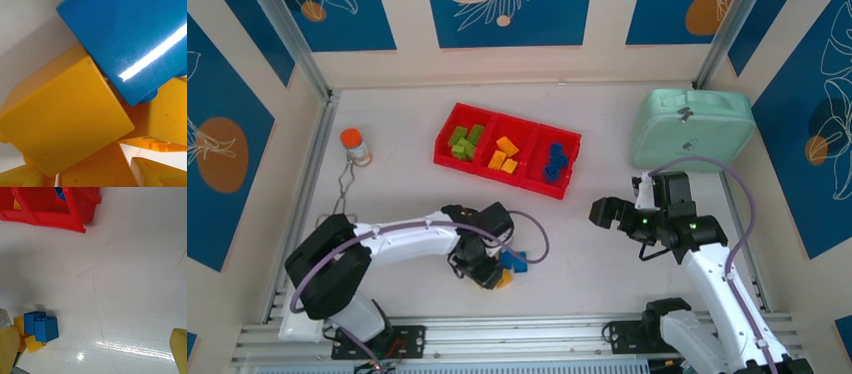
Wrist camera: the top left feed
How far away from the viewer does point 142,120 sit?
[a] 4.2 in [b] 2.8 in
[b]
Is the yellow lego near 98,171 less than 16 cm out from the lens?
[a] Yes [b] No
[a]
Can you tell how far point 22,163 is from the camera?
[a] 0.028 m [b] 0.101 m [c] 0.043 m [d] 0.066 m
[b]
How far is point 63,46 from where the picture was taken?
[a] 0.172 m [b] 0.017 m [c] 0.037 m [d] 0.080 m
[d]
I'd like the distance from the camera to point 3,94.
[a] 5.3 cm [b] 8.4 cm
[b]
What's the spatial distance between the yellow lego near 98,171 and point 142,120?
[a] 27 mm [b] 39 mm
[a]
